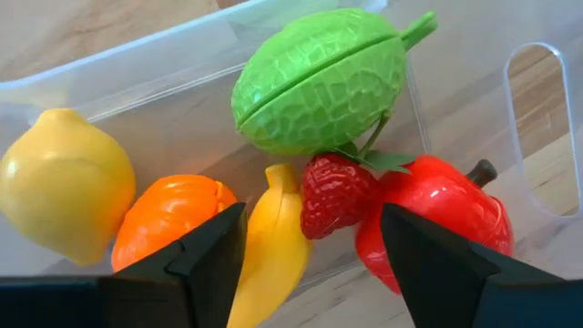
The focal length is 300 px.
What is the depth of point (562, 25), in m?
0.153
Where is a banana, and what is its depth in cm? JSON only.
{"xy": [272, 251], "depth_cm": 12.1}
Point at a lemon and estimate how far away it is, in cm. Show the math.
Position in the image: (63, 182)
Edge pixels: (30, 239), (104, 133)
Apparent span = √((104 − 30)² + (239 − 133)²) = 129 px
True span ≈ 4.7 cm
Depth = focal length × true span / apparent span = 300 × 4.7 / 129 = 10.9 cm
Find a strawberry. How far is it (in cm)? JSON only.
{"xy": [337, 193], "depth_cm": 11.3}
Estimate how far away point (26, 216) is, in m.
0.105
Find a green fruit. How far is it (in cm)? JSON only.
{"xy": [318, 82], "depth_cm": 9.6}
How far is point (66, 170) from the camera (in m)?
0.106
